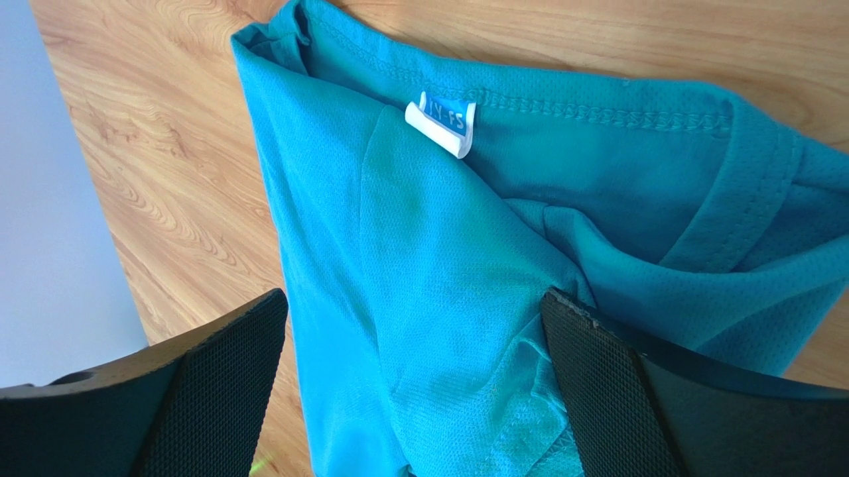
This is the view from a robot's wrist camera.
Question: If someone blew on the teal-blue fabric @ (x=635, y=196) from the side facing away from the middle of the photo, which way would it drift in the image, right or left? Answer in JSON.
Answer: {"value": "left"}

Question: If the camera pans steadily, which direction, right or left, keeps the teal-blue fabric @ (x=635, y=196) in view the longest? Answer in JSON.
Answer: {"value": "right"}

